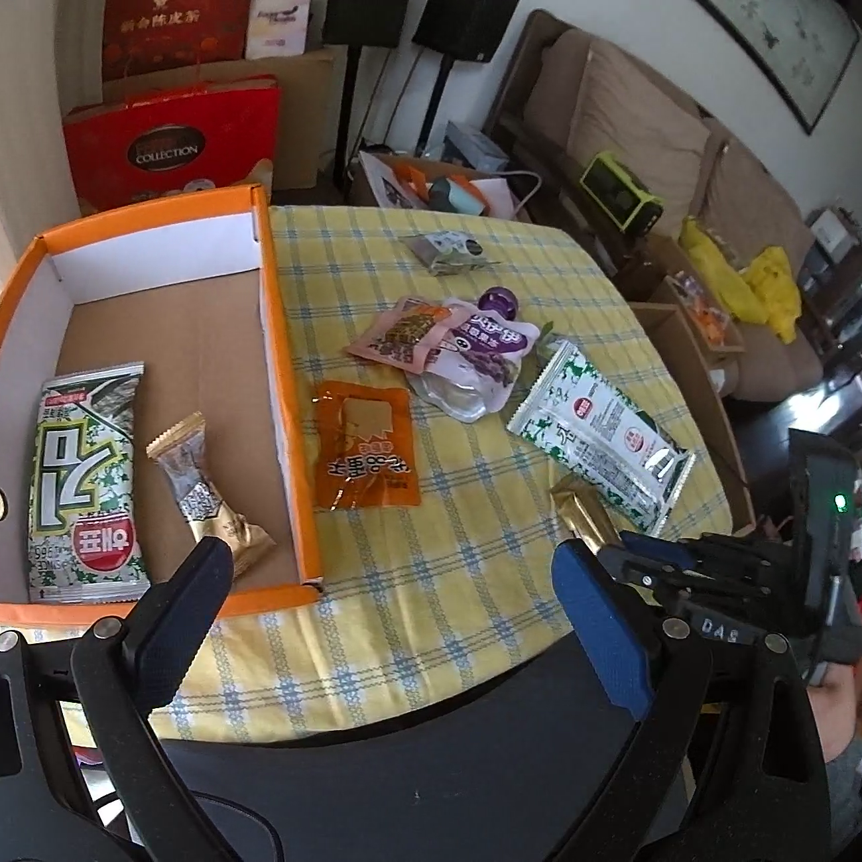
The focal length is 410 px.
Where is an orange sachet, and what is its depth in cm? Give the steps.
Position in the image: (363, 458)
Opposite edges: (318, 446), (413, 442)
Apparent size = sqrt((413 - 318)**2 + (446 - 442)**2) = 95 px
Real size ~ 5.5 cm
Depth = focal length * real size / apparent size = 410 * 5.5 / 95 = 23.7 cm
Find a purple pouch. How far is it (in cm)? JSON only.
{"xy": [476, 352], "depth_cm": 26.8}
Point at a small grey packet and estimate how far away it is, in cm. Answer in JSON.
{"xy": [449, 249], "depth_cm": 31.6}
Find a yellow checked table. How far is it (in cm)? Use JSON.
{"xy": [463, 531], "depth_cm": 22.7}
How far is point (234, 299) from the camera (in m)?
0.266
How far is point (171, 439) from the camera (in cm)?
20.0
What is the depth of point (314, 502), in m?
0.213
